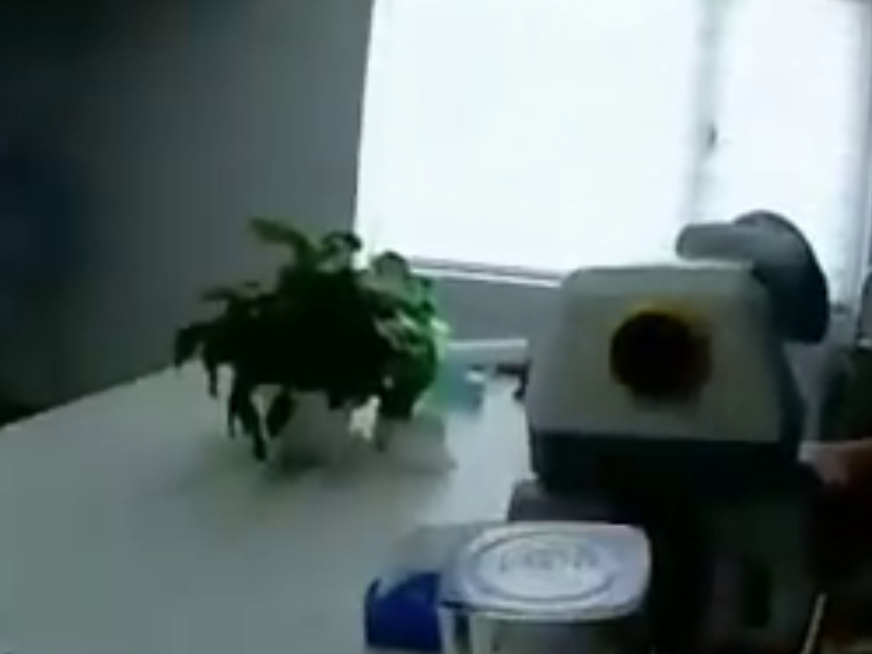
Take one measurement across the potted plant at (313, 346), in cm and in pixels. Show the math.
Actual size ≈ 34.5 cm
Endpoints: (226, 287), (408, 411)
Apparent size = sqrt((408 - 226)^2 + (411 - 287)^2) = 220 px
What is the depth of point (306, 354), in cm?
101.1
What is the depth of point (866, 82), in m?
2.19
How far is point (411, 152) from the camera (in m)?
2.55
